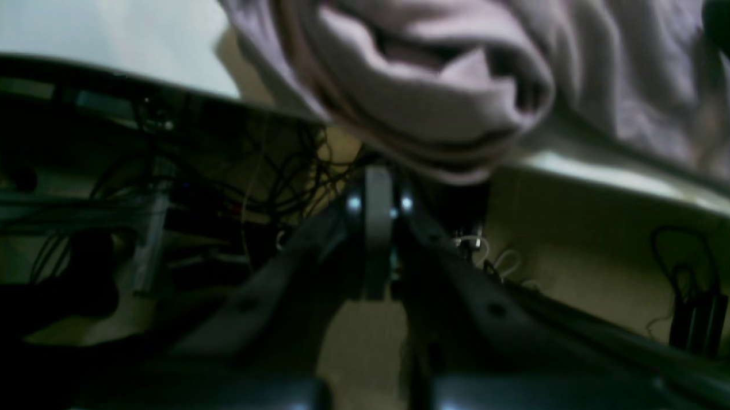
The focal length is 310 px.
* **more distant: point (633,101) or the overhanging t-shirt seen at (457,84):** Point (633,101)
